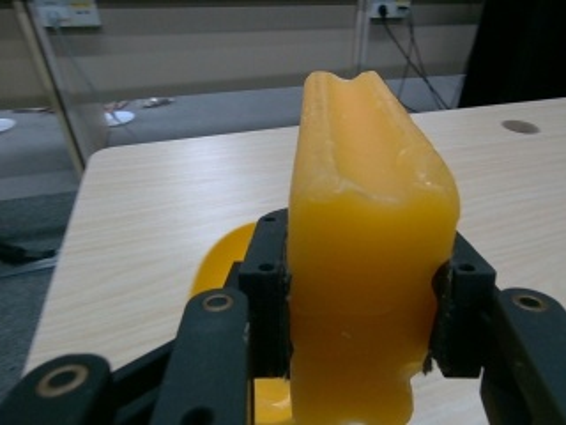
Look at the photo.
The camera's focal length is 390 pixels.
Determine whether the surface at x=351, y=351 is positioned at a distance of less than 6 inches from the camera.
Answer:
Yes.
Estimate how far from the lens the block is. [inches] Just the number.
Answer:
2.8
